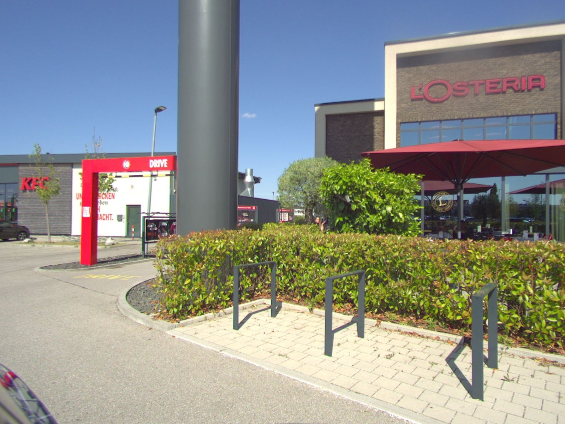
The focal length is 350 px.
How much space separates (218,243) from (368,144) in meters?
13.6

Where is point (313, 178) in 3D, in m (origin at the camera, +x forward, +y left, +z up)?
(9.71, -0.86, 0.89)

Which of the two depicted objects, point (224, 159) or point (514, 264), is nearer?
point (514, 264)

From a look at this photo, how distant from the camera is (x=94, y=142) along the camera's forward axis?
20.2 metres

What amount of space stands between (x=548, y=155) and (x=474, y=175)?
260 cm

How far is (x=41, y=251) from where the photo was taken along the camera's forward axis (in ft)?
58.9

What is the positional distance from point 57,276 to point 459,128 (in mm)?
16638

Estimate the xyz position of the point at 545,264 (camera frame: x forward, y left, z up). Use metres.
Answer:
(3.75, -2.87, -0.56)

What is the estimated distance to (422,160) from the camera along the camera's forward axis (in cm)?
969

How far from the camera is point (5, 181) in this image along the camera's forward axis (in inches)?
1160

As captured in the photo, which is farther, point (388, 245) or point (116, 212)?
point (116, 212)

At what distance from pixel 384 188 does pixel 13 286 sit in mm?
8443

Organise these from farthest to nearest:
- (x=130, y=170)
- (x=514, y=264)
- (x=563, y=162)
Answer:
1. (x=130, y=170)
2. (x=563, y=162)
3. (x=514, y=264)

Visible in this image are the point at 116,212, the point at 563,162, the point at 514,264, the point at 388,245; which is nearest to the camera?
the point at 514,264

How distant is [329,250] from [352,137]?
13.2 m

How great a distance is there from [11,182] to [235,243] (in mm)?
31672

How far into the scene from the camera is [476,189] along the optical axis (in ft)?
50.7

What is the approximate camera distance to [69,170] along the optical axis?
89.4ft

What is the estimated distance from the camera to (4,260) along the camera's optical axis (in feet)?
47.8

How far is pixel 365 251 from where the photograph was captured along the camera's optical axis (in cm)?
490

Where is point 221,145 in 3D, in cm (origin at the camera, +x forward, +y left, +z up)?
(668, 113, 122)

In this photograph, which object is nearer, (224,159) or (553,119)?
(224,159)

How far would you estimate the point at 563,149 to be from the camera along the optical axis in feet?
23.3
